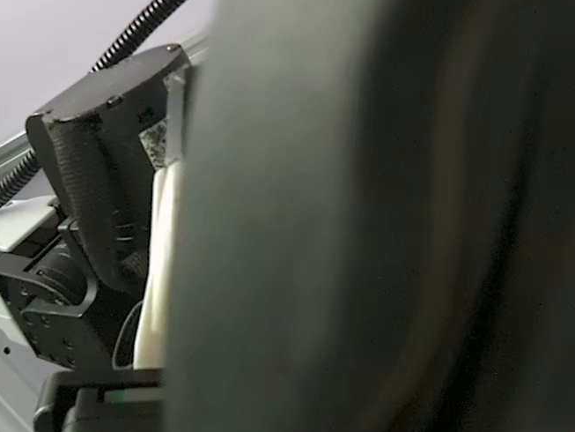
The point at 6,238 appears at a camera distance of 31.6 centimetres.
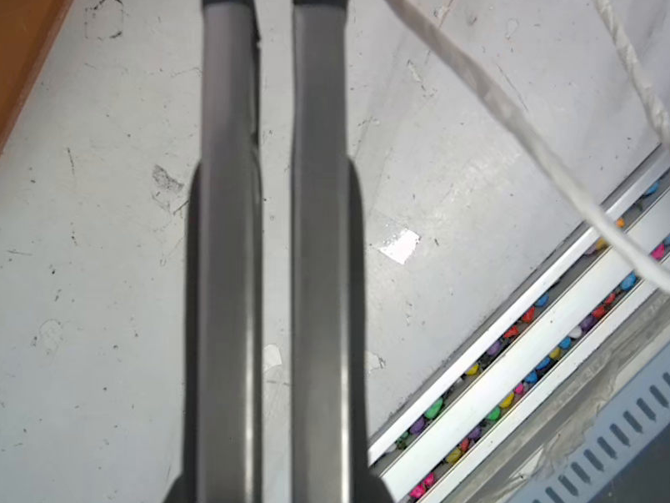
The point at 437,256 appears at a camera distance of 33.5 centimetres.
